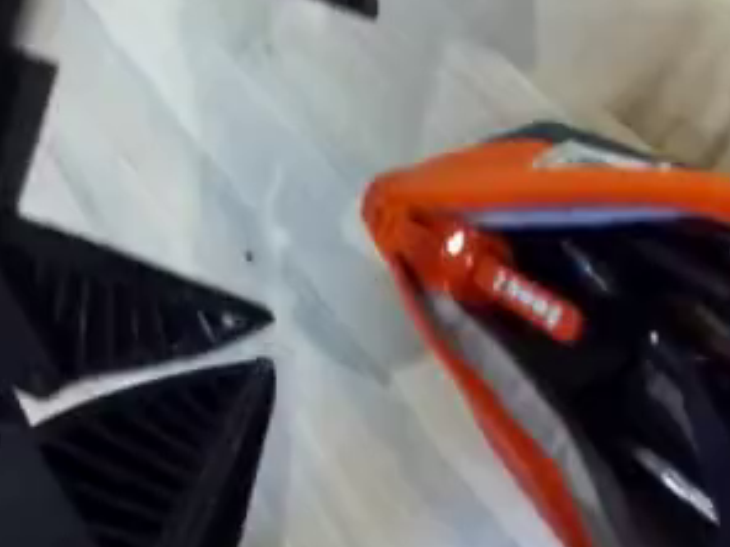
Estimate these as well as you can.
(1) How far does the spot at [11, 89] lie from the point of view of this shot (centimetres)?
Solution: roughly 29.4 cm
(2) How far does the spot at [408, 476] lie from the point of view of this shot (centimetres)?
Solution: roughly 35.3 cm
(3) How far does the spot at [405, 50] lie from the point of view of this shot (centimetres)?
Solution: roughly 36.8 cm
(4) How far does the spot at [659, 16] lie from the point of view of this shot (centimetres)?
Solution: roughly 28.8 cm
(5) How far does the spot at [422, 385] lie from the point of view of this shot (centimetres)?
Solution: roughly 35.0 cm
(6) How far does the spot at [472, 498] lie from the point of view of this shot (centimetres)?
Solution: roughly 33.0 cm
